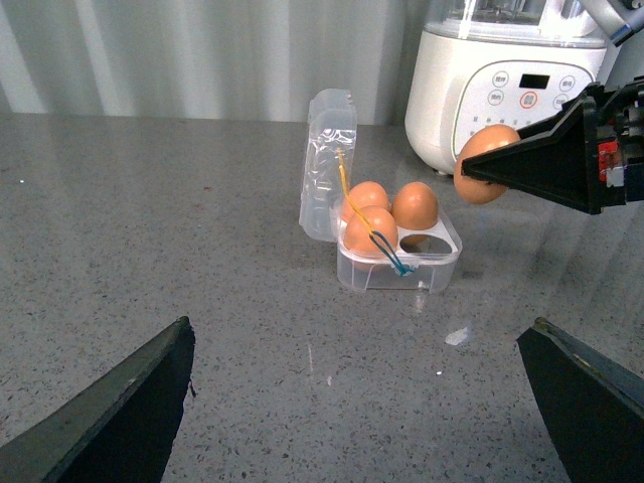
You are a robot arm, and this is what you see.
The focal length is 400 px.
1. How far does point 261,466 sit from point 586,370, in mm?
171 mm
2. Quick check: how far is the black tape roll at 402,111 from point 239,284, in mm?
not in view
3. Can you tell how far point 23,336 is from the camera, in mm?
266 mm
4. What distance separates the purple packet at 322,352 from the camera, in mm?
no purple packet visible
